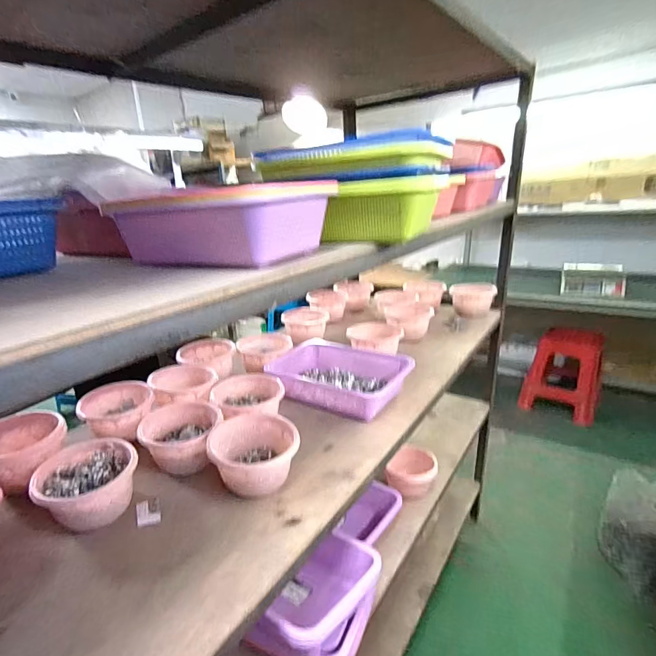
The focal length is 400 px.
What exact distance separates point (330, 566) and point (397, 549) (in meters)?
0.265

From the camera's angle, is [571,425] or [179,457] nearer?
[179,457]

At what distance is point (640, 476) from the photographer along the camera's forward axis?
148.8 cm

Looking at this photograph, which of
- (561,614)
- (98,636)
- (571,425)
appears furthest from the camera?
(571,425)

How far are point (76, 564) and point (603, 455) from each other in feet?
7.543

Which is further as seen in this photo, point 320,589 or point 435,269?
point 435,269

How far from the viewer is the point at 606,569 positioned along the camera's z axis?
1.398 metres

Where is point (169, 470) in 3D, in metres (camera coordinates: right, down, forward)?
(-0.268, 0.242, 0.625)

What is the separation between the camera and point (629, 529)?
56.00 inches

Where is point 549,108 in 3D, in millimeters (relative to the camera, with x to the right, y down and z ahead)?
(1148, -1147, 2368)

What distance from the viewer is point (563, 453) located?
6.585ft

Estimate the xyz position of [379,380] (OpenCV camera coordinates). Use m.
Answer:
(0.111, 0.124, 0.919)

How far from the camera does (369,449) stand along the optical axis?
2.377ft

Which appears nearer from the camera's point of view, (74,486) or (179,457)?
(74,486)

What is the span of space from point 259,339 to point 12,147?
1089 mm

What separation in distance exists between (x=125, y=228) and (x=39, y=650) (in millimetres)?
497

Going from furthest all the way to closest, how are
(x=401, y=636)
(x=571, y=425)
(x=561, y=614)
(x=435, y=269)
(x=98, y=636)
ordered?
(x=435, y=269) → (x=571, y=425) → (x=561, y=614) → (x=401, y=636) → (x=98, y=636)

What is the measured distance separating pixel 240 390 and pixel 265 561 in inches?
14.89

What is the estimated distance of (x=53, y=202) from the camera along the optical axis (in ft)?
1.544

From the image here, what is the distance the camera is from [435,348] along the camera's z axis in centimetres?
110.0

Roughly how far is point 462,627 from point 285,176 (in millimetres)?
1441

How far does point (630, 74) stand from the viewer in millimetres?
2134

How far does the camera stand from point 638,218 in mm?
2430
